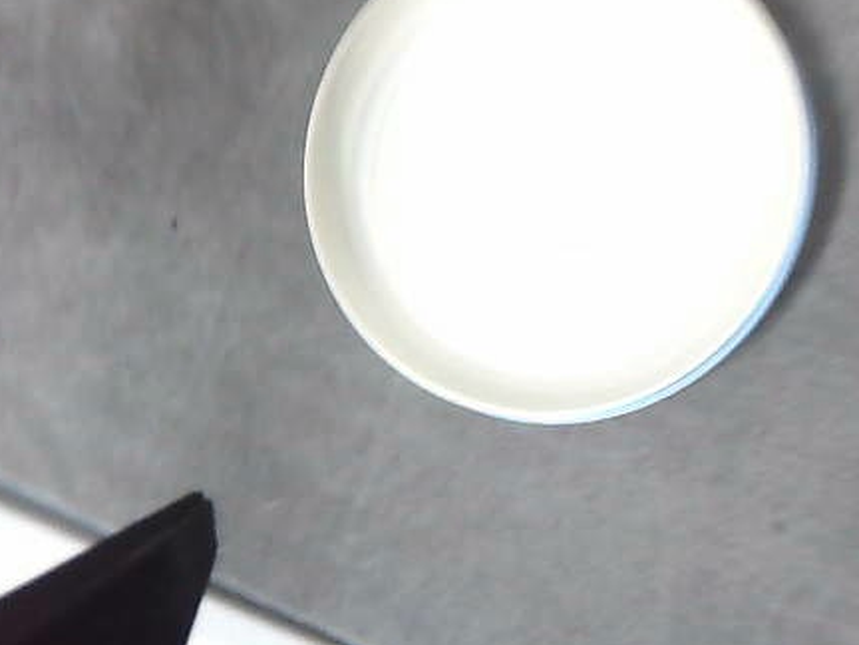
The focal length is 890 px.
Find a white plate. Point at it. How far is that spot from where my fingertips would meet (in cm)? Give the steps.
Where the fingertips would meet: at (550, 519), depth ≈ 12.3 cm
White plate: at (559, 138), depth ≈ 38.0 cm
Forward = object depth - fingertip depth = 38.0 - 12.3 = 25.7 cm
Right of the fingertips ≈ 0.6 cm
Down from the fingertips ≈ -10.0 cm
Total distance = √(forward² + right² + down²) = √(25.7² + 0.6² + (-10.0)²) = 27.6 cm
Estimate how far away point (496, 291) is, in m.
0.380
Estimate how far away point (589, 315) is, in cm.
36.7
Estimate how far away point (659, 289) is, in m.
0.359
